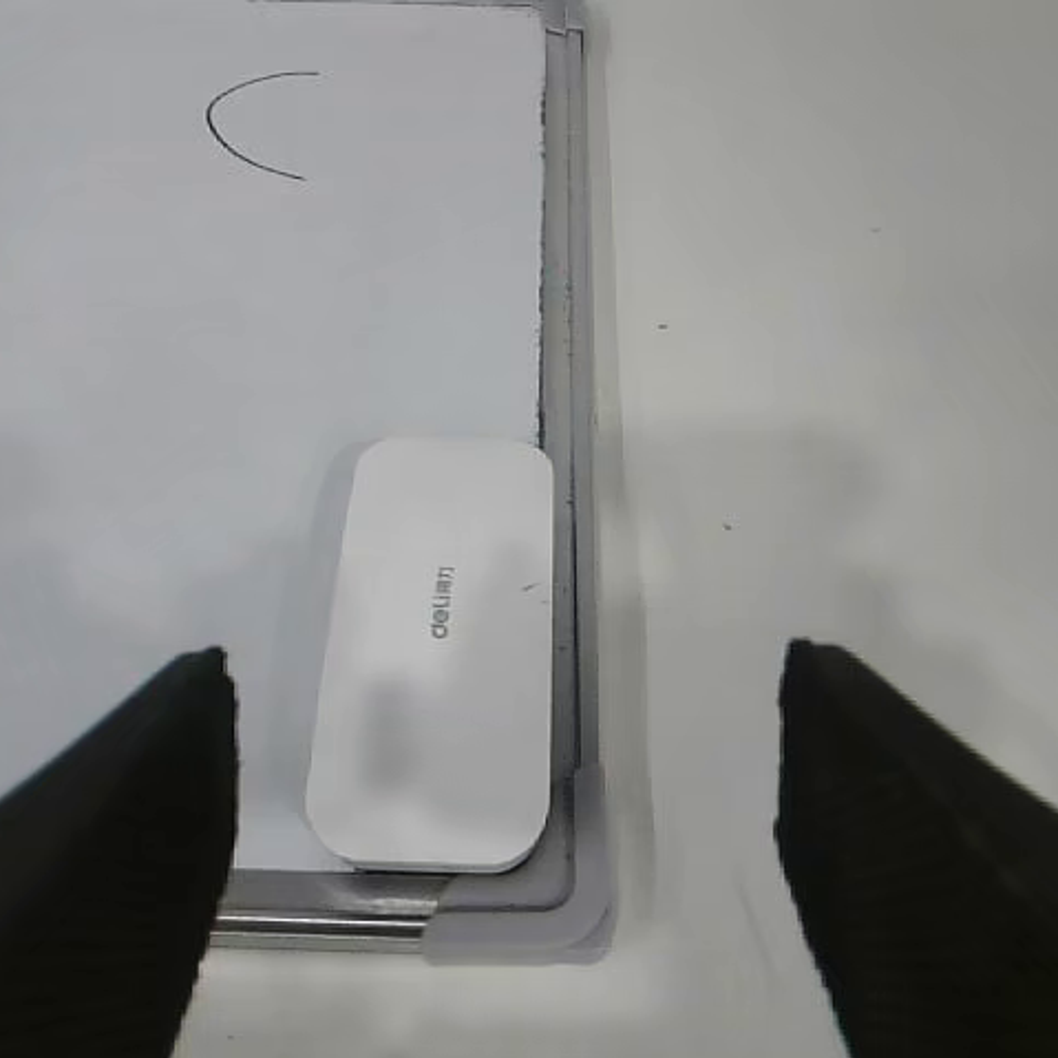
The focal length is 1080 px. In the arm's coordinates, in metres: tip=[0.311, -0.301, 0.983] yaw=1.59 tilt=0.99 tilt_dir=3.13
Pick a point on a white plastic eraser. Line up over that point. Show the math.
White plastic eraser: pixel (429, 771)
Going straight down, the gripper lands at: (469, 973)
Gap right in the image ≈ -0.010 m
Gap up in the image ≈ 0.041 m
Image right, in the arm's axes = (cos(yaw), sin(yaw)) = (cos(1.59), sin(1.59)) = (-0.019, 1.000)
Image up, in the arm's axes = (-sin(yaw), cos(yaw)) = (-1.000, -0.019)
Move = gap right * image right + gap up * image up = -0.010 * (-0.019, 1.000) + 0.041 * (-1.000, -0.019) = (-0.041, -0.011) m
Goal = tip + move = (0.311, -0.301) + (-0.041, -0.011) = (0.270, -0.312) m
Distance to move = sqrt((-0.041)^2 + (-0.011)^2) = 0.042 m
Lined up before the move (within 0.02 m)? 0.042 >= 0.02, so no
